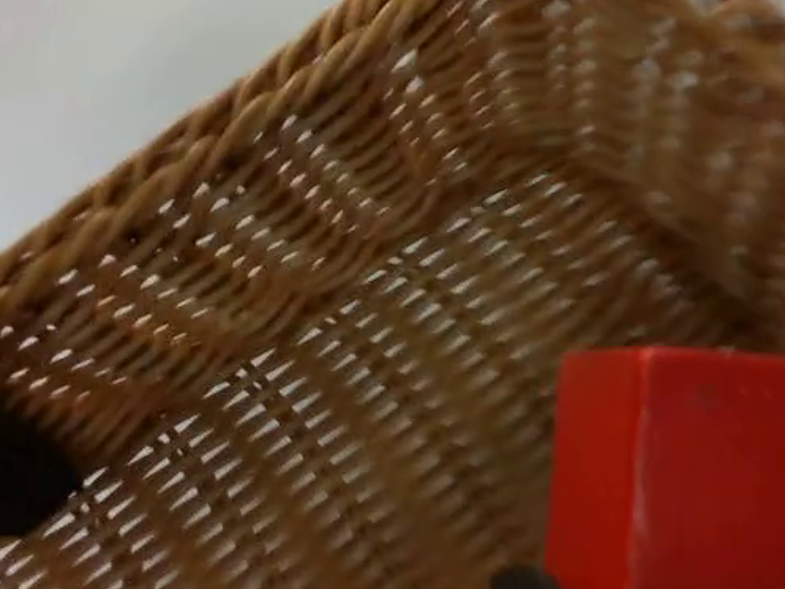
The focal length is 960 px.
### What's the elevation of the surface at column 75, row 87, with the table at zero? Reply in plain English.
It's 0.0 centimetres up.

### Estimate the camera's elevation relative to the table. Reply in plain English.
The camera is at 33.2 centimetres.

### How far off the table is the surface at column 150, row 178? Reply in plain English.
Its height is 16.6 centimetres.

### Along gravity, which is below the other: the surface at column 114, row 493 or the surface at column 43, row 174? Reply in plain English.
The surface at column 43, row 174 is lower.

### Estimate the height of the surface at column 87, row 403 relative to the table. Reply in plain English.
It's 12.1 centimetres up.

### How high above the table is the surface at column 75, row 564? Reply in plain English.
Its height is 8.1 centimetres.

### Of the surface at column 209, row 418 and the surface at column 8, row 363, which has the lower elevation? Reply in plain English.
The surface at column 209, row 418 is lower.

